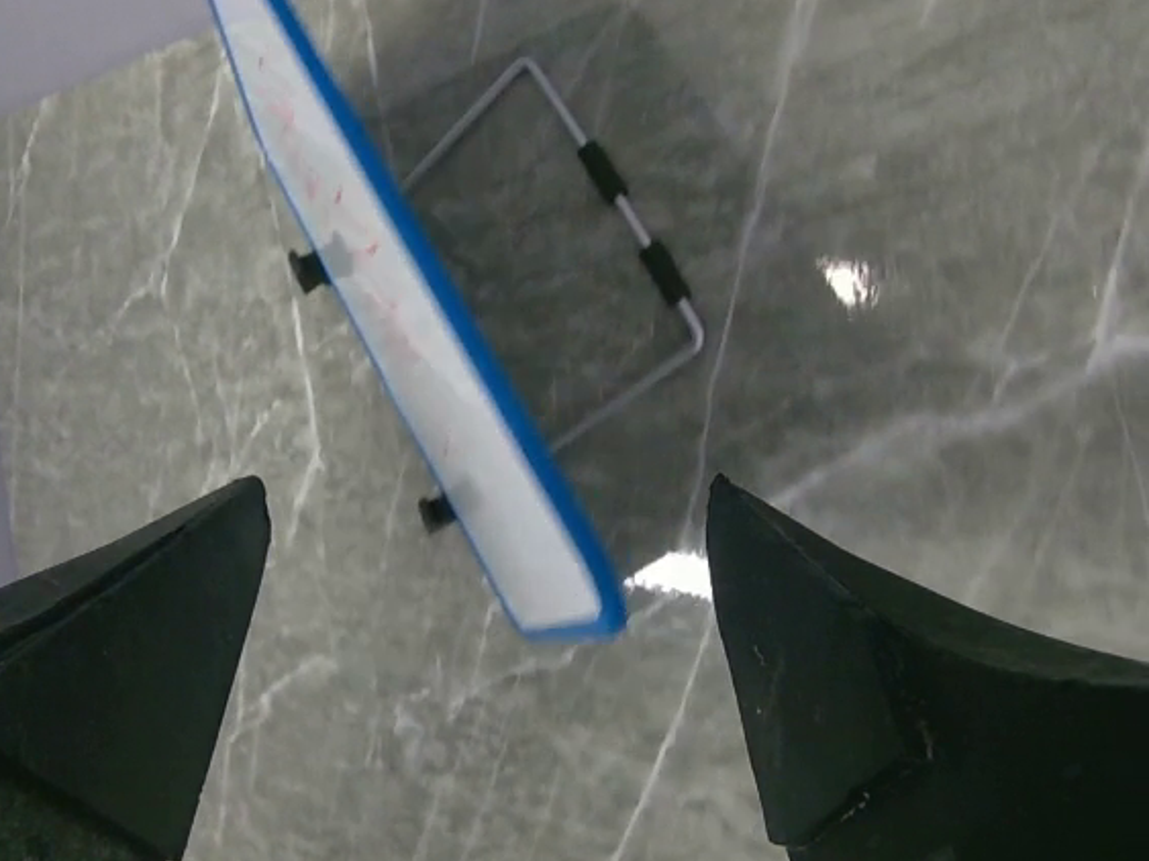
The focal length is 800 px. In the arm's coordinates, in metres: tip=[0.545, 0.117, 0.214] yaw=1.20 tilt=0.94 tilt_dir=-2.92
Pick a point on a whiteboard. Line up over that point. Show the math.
Whiteboard: at (547, 537)
Going straight down, the gripper lands at: (813, 386)
Gap right in the picture: about -0.017 m
Gap up in the picture: about -0.023 m
Picture right, in the arm's axes = (cos(yaw), sin(yaw)) = (cos(1.20), sin(1.20)) = (0.362, 0.932)
Picture up, in the arm's axes = (-sin(yaw), cos(yaw)) = (-0.932, 0.362)
Move = gap right * picture right + gap up * picture up = -0.017 * (0.362, 0.932) + (-0.023) * (-0.932, 0.362) = (0.015, -0.024) m
Goal = tip + move = (0.545, 0.117) + (0.015, -0.024) = (0.560, 0.093) m
Distance to move = sqrt(0.015^2 + (-0.024)^2) = 0.028 m
Lined up to begin with (within 0.02 m)? 0.028 >= 0.02, so no
